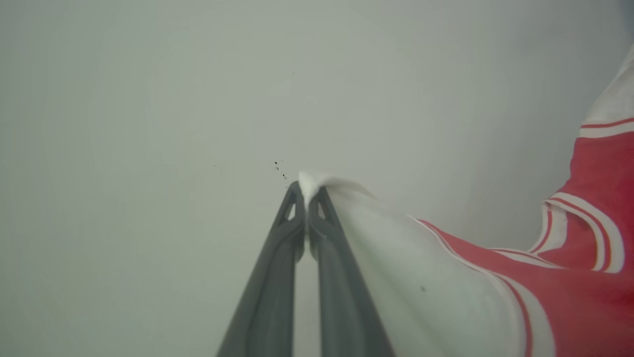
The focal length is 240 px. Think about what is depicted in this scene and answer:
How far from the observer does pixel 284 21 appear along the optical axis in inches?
16.73

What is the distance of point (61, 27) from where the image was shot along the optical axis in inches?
14.50

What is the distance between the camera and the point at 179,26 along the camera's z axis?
396 mm

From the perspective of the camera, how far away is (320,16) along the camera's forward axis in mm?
436

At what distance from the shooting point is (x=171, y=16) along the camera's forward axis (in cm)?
39.2

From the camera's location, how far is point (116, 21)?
1.247 feet

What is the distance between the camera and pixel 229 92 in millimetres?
441

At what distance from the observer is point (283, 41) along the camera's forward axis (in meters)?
0.429

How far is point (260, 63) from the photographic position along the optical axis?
424mm

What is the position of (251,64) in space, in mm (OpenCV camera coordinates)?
(-110, -189, 422)
